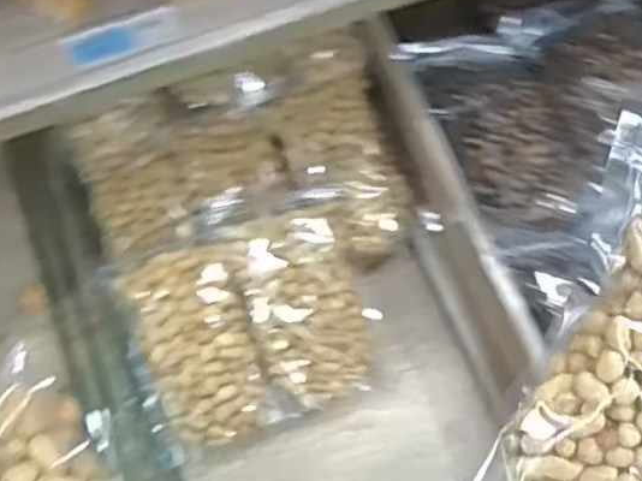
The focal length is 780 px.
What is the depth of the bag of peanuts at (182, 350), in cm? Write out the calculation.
Opposite edges: (163, 251), (233, 445)
Real span: about 20.2 cm
Span in the image = sqrt((233 - 163)^2 + (445 - 251)^2) = 206 px
Depth = focal length * real span / span in the image = 780 * 20.2 / 206 = 76.5 cm
